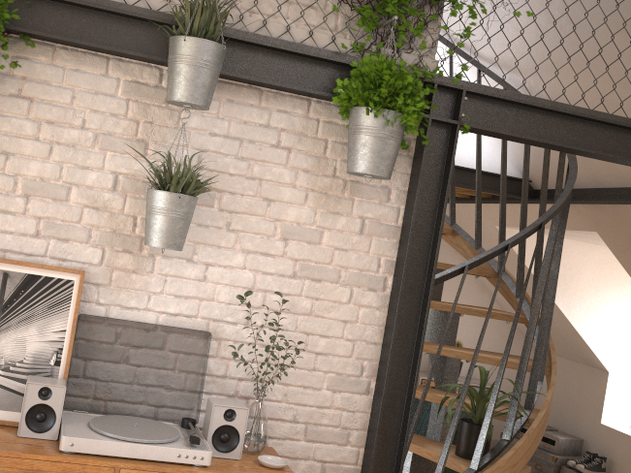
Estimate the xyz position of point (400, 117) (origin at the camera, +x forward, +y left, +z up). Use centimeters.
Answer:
(318, -31, 44)

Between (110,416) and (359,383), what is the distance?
1.01m

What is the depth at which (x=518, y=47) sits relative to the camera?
521 centimetres

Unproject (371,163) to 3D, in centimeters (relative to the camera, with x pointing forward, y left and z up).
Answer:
(322, -21, 27)

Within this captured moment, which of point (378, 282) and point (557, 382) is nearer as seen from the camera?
point (378, 282)

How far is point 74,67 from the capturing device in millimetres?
3144

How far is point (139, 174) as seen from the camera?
3228 millimetres

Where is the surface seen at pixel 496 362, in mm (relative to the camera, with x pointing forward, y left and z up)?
(4659, -966, -670)

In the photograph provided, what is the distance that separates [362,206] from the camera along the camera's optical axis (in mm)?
3489

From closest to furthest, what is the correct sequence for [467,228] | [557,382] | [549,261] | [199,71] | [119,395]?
[199,71]
[119,395]
[549,261]
[467,228]
[557,382]

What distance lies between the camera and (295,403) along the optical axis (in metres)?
3.44

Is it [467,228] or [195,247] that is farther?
[467,228]

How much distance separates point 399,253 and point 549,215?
987mm

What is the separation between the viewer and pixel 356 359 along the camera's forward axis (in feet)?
11.5

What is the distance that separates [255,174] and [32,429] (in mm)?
1247

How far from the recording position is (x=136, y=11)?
10.4ft

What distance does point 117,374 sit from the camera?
3.21 m

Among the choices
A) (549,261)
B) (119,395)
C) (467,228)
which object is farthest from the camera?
(467,228)

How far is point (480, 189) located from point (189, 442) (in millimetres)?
3121

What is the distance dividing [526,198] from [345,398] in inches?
88.9

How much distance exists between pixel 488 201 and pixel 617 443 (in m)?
2.51

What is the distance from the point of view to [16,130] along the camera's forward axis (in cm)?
309

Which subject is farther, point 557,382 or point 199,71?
point 557,382
